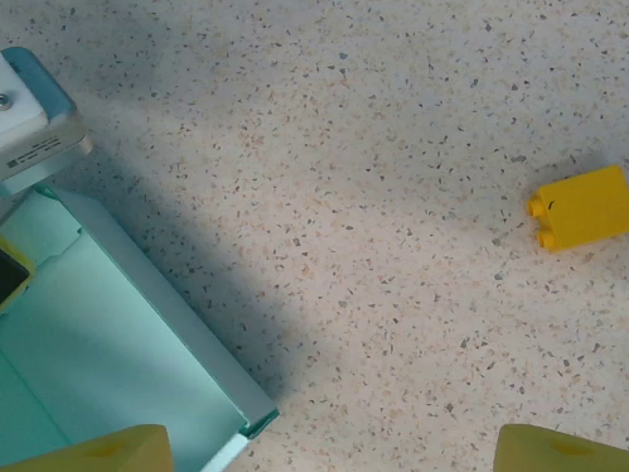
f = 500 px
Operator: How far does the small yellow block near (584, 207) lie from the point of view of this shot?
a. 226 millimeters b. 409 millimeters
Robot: a
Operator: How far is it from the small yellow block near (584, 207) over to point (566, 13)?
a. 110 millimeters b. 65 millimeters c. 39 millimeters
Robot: a
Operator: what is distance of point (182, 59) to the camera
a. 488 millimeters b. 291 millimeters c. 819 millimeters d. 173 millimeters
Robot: b
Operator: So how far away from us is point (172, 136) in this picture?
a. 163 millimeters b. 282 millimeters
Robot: b
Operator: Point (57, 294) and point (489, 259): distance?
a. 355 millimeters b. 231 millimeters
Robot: b
